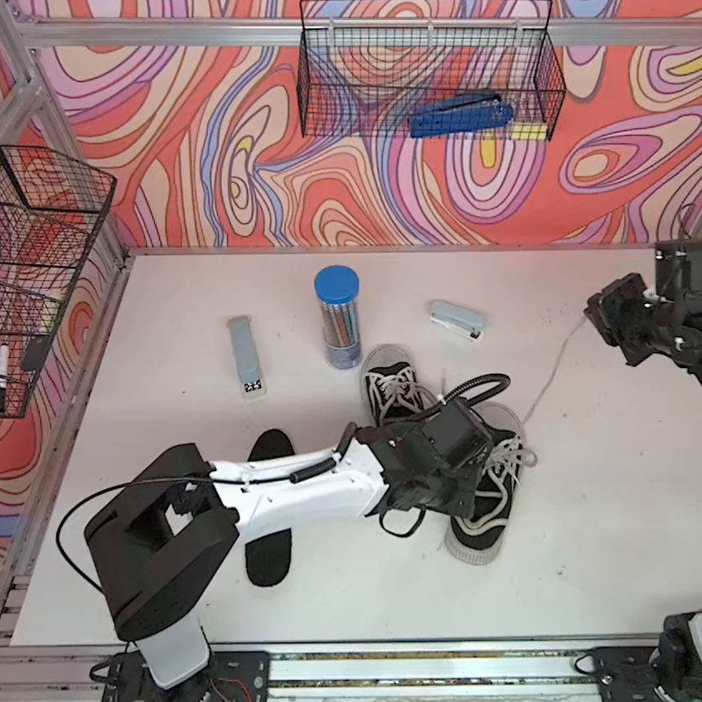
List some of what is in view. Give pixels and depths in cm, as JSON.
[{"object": "blue object in basket", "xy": [489, 111], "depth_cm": 88.2}, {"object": "grey remote control", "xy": [249, 365], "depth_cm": 97.6}, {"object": "grey blue stapler", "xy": [465, 323], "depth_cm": 106.4}]
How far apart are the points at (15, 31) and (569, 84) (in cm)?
85.7
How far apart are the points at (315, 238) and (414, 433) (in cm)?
66.2
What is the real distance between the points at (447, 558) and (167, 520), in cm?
47.4
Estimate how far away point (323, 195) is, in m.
1.160
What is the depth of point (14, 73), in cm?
92.6
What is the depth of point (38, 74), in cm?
94.4
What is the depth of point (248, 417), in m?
0.984
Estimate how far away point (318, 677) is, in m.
0.763
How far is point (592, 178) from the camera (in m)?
1.156
